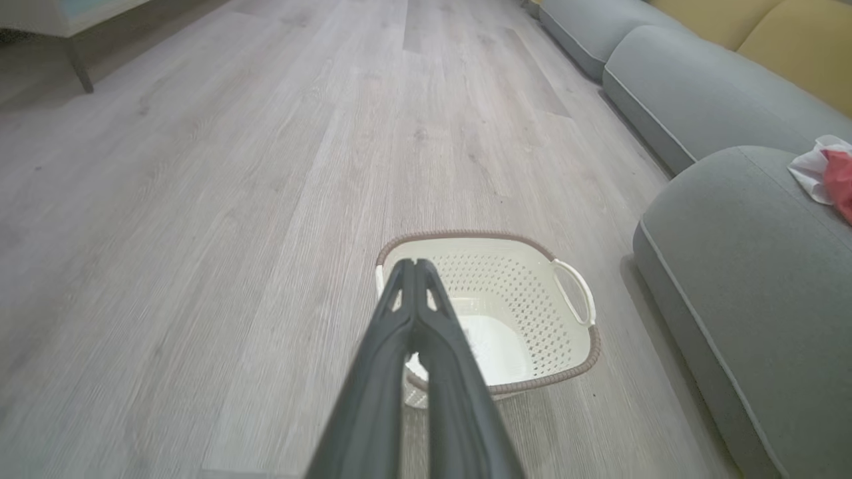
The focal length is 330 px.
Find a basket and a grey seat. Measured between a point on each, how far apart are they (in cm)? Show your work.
Basket: at (534, 341), depth ≈ 55.9 cm
Grey seat: at (587, 24), depth ≈ 184.7 cm
Difference in the image plane ≈ 157.7 cm
Depth difference = 184.7 - 55.9 = 128.8 cm
Distance = sqrt(difference in the image plane^2 + depth difference^2) = sqrt(157.7^2 + 128.8^2) = 203.6 cm
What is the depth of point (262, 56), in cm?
114.4
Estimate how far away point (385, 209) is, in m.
0.753
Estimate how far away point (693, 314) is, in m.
0.566
